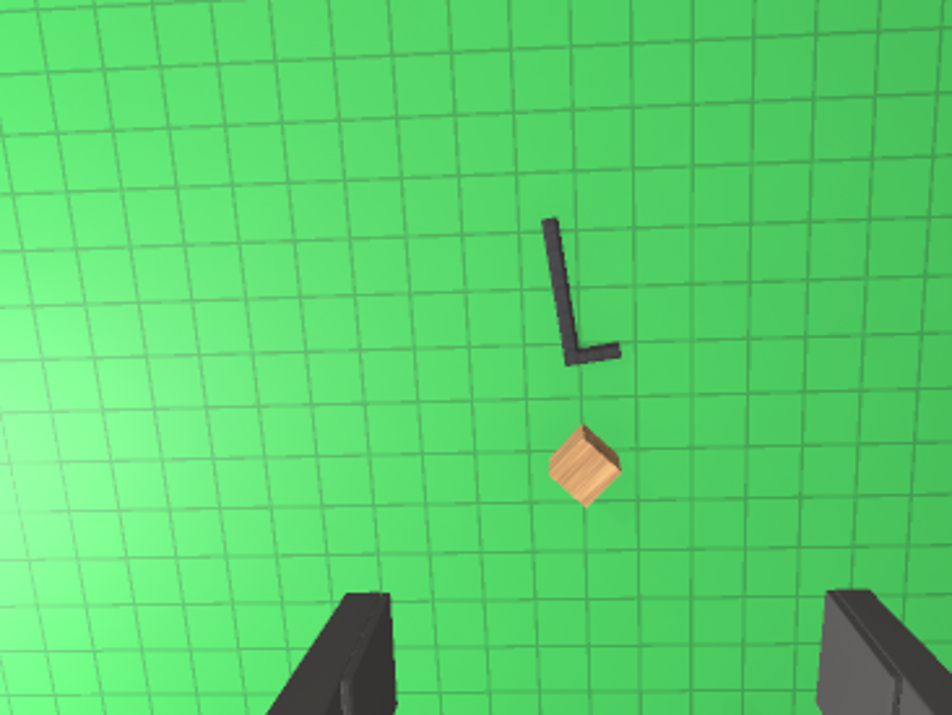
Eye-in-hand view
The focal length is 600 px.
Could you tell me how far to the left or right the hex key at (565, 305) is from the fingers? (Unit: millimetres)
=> Left by 5 mm.
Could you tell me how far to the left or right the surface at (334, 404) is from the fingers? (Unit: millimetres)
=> Left by 92 mm.
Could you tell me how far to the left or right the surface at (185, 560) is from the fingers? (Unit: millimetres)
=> Left by 155 mm.
